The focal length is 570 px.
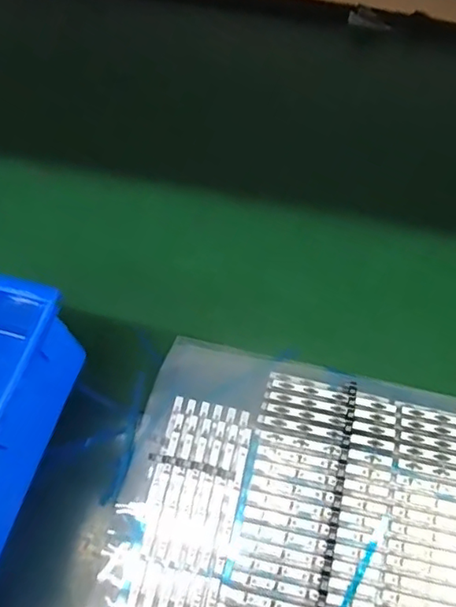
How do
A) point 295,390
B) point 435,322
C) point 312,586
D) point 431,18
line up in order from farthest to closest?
1. point 431,18
2. point 435,322
3. point 295,390
4. point 312,586

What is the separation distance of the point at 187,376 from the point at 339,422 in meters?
0.077

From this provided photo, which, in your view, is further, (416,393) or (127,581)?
(416,393)

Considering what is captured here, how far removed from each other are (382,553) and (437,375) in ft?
0.346

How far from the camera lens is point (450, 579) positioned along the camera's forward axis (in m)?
0.243

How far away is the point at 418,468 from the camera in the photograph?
25.5 centimetres

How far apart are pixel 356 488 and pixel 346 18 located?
32.3cm

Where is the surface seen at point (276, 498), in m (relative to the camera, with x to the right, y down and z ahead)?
(0.022, 0.087, 0.260)

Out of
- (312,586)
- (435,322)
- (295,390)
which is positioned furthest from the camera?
(435,322)

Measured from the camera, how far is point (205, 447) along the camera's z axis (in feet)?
0.877

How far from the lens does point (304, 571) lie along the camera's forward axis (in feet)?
0.816

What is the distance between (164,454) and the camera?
26.8 centimetres

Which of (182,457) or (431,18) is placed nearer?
(182,457)

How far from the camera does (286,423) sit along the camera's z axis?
0.880 ft

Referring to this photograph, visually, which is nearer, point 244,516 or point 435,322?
point 244,516

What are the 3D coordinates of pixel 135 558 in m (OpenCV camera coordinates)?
(-0.039, 0.109, 0.256)

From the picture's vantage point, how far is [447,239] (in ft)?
1.084

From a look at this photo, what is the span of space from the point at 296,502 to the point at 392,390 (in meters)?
0.072

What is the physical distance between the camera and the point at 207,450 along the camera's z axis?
267 millimetres

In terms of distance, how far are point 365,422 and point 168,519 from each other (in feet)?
0.324

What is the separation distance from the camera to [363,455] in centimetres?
25.8

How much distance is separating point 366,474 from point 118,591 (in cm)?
11.6

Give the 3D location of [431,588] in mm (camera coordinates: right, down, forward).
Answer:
(86, 120, 244)
